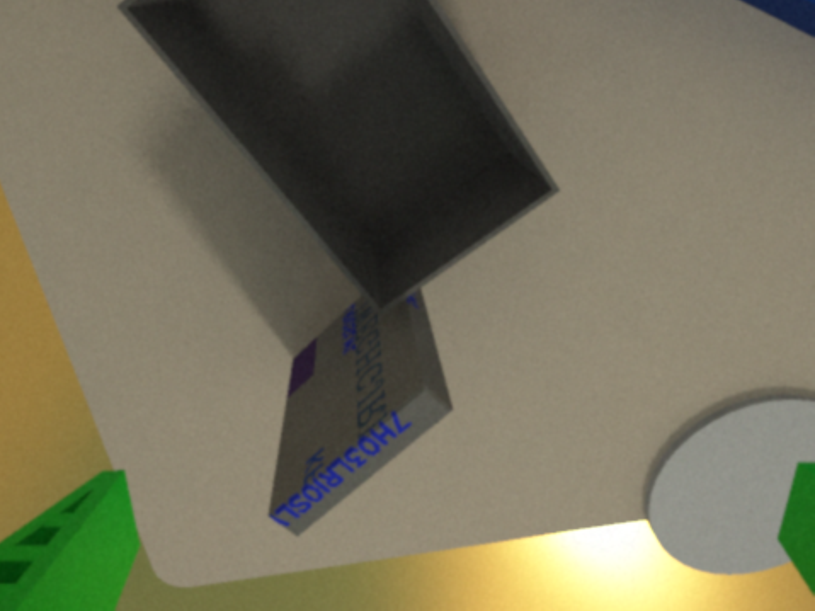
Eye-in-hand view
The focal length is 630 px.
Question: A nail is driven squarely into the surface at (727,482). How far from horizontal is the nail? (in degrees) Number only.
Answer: 90

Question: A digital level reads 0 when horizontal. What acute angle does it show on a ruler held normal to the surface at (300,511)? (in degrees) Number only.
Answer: 90

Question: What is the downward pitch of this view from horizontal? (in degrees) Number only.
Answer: 64

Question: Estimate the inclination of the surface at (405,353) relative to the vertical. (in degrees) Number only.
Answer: 0

